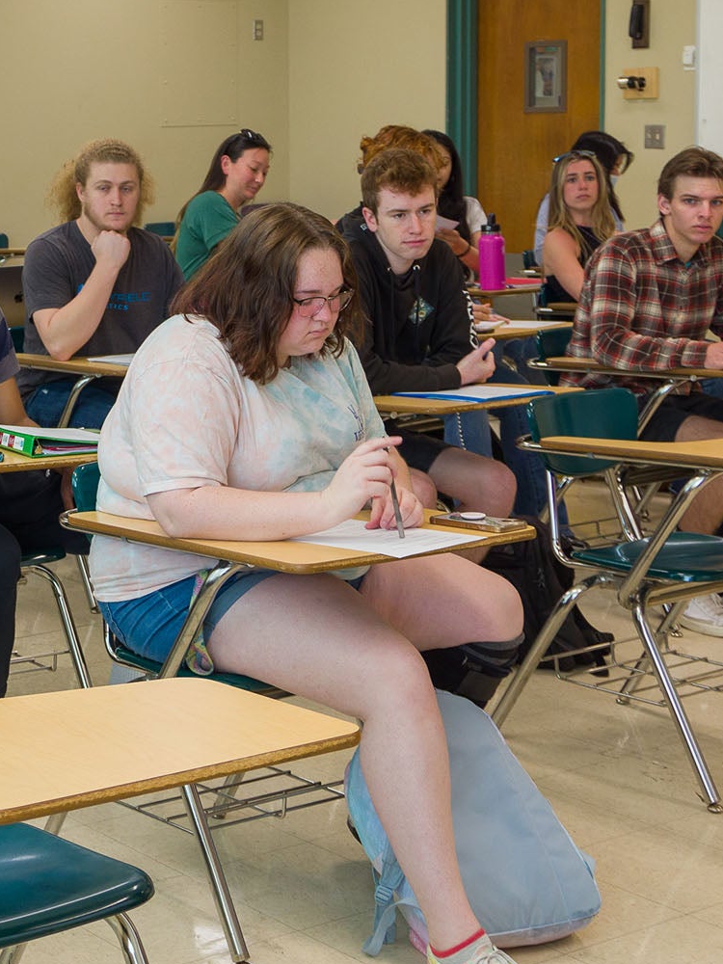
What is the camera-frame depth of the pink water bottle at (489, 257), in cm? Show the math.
Edges: (490, 213), (492, 291)
Real size across the line of sight ≈ 32.0 cm
Size in pixels = √((492 - 490)² + (291 - 213)²) = 78 px
Focal length ≈ 1890 px
Distance from the camera = focal length · real size / size in pixels = 1890 · 32.0 / 78 = 775.4 cm
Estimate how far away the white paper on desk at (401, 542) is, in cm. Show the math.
Edges: (295, 537), (485, 537)
Real size across the line of sight ≈ 30.7 cm
Size in pixels = 485 - 295 = 190 px
Distance from the camera = focal length · real size / size in pixels = 1890 · 30.7 / 190 = 305.4 cm
